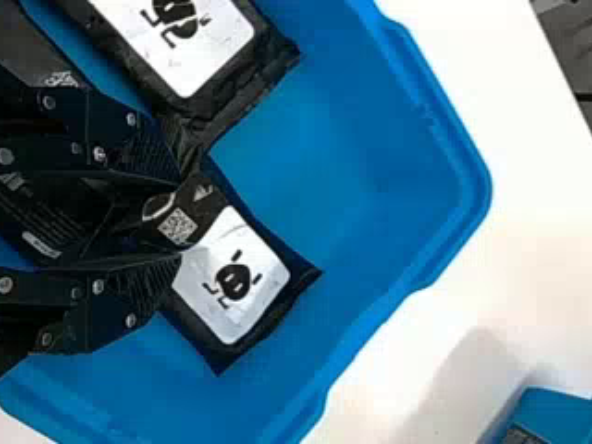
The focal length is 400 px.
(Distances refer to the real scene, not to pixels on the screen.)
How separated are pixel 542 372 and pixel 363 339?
0.28 meters

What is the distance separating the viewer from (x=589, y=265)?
0.40 meters

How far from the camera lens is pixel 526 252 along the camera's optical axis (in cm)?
35.8

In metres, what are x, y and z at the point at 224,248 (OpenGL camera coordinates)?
(-0.039, -0.015, -0.219)

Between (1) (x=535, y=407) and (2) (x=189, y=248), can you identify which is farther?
(1) (x=535, y=407)

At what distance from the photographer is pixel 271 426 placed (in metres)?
0.20

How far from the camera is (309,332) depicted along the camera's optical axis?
234 mm

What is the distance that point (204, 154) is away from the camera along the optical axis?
227mm

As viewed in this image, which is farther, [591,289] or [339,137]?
[591,289]

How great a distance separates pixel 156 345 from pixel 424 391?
220 mm

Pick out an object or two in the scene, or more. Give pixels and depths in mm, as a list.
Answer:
- labelled packet (234, 282): 229 mm

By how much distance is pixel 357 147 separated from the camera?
271 millimetres

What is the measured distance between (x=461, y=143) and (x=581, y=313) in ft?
0.99

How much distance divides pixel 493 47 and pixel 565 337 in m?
0.29

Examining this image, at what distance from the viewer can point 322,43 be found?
226mm

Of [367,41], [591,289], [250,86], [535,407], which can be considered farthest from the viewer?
[591,289]

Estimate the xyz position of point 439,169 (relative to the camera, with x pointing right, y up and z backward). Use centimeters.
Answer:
(8.6, 3.2, -23.7)

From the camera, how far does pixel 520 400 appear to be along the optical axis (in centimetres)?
37.3
